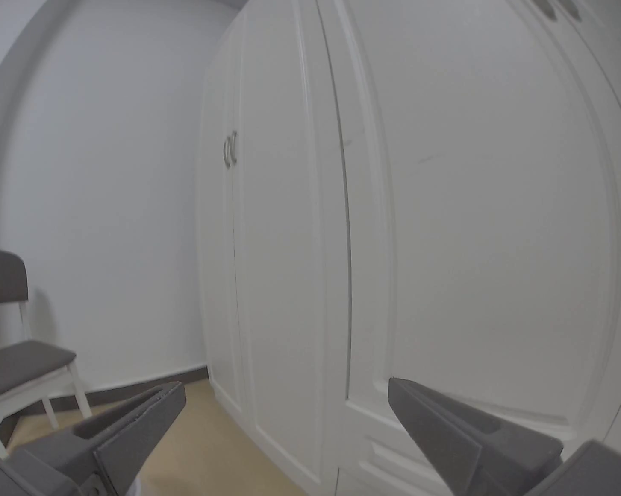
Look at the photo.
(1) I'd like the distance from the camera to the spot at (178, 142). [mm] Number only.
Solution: 1034
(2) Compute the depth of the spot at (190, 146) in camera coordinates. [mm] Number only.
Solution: 1084
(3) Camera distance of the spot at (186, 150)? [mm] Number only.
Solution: 1064
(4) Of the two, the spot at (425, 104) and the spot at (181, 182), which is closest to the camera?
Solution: spot at (425, 104)
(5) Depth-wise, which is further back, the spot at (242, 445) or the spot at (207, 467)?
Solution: spot at (242, 445)
